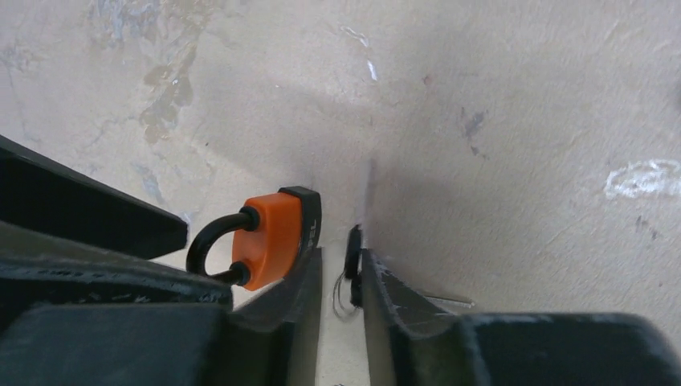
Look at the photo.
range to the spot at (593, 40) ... 4.9 inches
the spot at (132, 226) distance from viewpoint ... 5.2 inches
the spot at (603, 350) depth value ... 1.2 inches
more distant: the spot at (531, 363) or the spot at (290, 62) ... The spot at (290, 62)
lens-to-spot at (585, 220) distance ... 5.2 inches
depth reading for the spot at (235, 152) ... 8.1 inches
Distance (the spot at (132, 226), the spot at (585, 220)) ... 6.8 inches
